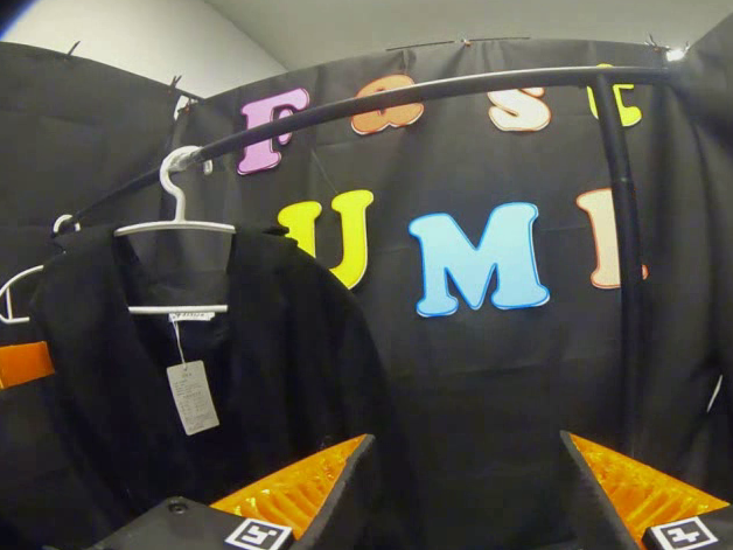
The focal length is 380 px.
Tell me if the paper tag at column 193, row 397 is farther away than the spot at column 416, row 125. no
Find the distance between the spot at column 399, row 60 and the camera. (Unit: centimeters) It's roughly 110.7cm from the lens.
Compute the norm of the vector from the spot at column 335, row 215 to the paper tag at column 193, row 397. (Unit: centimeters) Around 78.4cm, point to point.
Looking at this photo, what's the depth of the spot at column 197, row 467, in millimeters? Around 361mm.
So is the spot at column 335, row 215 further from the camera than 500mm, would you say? yes
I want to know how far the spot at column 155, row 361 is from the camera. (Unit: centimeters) The depth is 37.1cm.
